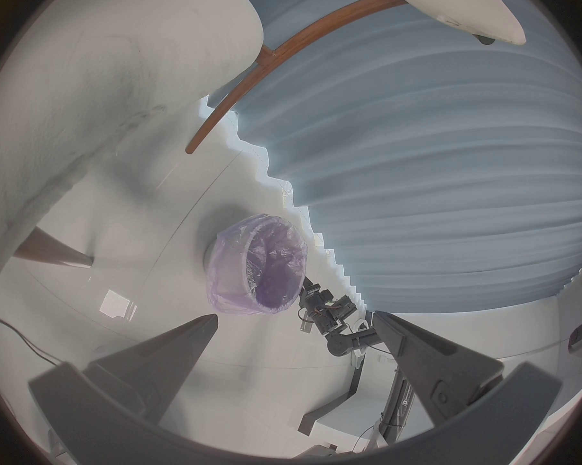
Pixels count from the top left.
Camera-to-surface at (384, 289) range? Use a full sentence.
The image puts the surface at (384, 289) at a depth of 130.3 cm.
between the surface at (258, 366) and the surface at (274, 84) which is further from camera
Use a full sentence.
As for the surface at (258, 366) and the surface at (274, 84), the farther away is the surface at (258, 366).
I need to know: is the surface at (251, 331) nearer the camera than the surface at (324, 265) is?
Yep
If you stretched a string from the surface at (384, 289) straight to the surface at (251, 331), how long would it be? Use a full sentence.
The direct distance between the surface at (384, 289) and the surface at (251, 331) works out to 122.6 cm.
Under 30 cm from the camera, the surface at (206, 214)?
Nope
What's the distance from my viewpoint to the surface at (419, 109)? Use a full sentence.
The estimated depth of the surface at (419, 109) from the camera is 34.1 cm.
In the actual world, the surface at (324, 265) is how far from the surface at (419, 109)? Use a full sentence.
In the real scene, the surface at (324, 265) and the surface at (419, 109) are separated by 94.9 cm, point to point.
